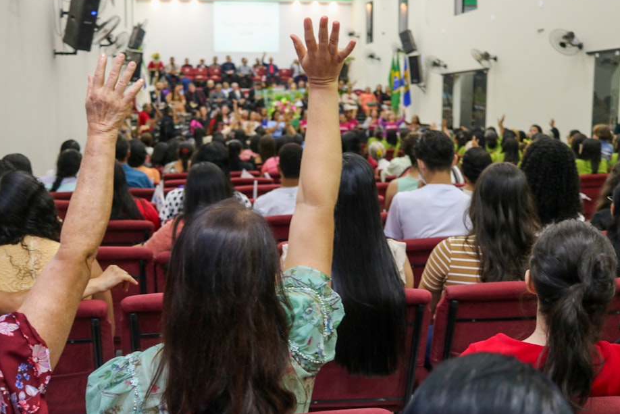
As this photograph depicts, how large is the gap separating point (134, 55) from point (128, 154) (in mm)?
8585

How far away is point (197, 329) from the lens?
3.71ft

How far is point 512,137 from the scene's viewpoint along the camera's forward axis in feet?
22.0

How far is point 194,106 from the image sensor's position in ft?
64.0

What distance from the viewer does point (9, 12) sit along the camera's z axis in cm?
696

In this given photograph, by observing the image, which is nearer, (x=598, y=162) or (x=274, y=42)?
(x=598, y=162)

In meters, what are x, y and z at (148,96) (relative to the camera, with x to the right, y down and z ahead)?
(-5.22, -3.57, 22.20)

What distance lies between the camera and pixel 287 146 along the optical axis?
4.28 metres

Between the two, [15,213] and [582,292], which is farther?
[15,213]

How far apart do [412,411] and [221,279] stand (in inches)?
19.3

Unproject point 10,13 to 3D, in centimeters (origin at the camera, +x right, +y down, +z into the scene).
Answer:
(-306, -197, 701)

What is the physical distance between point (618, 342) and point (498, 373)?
1352 mm

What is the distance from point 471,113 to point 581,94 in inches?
172

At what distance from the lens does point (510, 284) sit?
7.06 ft

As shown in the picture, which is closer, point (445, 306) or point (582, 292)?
point (582, 292)

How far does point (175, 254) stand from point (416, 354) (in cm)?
138

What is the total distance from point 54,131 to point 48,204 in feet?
23.2

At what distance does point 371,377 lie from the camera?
2260mm

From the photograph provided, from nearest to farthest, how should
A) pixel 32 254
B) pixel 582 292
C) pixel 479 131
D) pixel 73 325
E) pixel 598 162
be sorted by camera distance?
1. pixel 582 292
2. pixel 73 325
3. pixel 32 254
4. pixel 598 162
5. pixel 479 131

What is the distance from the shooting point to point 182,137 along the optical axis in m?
9.73

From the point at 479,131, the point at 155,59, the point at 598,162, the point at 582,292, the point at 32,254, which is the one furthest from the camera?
the point at 155,59

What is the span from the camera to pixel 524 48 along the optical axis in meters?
12.6

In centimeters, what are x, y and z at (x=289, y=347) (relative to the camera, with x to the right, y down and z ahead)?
(-4, 25, 123)
